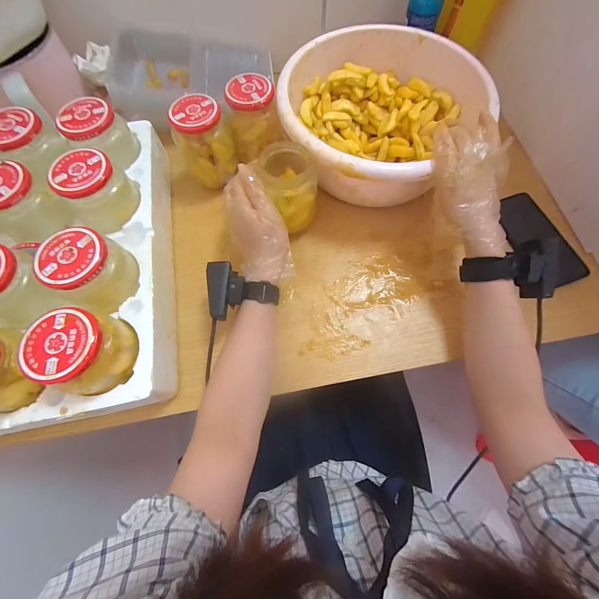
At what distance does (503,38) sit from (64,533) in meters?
1.096

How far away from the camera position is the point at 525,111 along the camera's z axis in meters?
0.492

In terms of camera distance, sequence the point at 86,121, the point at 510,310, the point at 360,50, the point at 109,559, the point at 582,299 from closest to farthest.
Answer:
1. the point at 109,559
2. the point at 510,310
3. the point at 86,121
4. the point at 582,299
5. the point at 360,50

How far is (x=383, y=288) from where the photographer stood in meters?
0.415

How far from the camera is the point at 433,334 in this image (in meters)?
0.396

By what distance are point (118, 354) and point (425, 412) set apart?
1.036 meters

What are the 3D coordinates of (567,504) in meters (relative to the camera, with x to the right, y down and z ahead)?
(0.190, 0.145, 0.202)

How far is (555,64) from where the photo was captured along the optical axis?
17.17 inches

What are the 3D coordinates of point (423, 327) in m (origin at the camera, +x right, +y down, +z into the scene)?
(0.173, 0.039, 0.399)

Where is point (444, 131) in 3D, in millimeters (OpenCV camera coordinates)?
(173, -200, 339)

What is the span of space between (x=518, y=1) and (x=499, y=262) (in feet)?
1.720

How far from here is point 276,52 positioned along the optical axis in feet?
1.766

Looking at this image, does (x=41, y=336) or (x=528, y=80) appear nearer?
(x=41, y=336)

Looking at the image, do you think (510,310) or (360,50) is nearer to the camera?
(510,310)

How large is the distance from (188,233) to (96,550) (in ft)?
1.257

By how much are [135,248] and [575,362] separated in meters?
0.803

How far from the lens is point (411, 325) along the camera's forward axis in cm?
40.1

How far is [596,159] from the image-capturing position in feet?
1.269

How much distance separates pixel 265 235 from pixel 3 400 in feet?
1.039

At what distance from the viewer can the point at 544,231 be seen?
44.9cm

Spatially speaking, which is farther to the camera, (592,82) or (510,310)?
(592,82)

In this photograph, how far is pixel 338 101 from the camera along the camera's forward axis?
470 millimetres

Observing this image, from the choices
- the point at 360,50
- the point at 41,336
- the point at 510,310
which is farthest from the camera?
the point at 360,50
